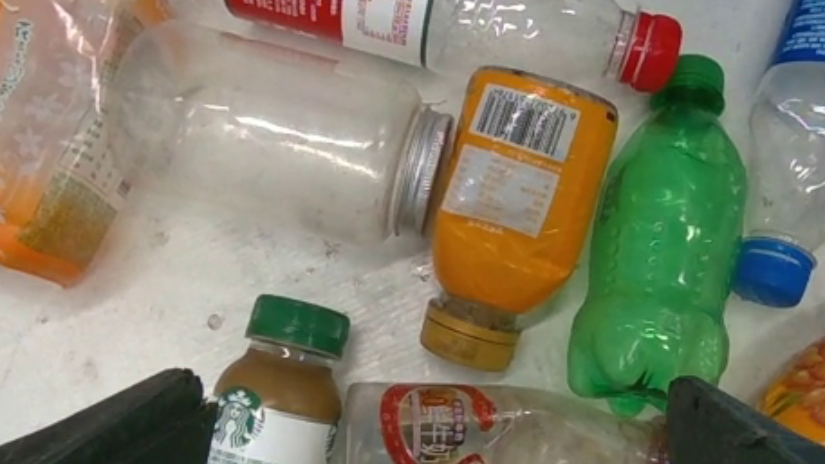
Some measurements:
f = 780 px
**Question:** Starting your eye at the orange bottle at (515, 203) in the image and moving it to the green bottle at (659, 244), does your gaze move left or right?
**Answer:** Right.

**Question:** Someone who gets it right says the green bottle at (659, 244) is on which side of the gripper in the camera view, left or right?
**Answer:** Right.

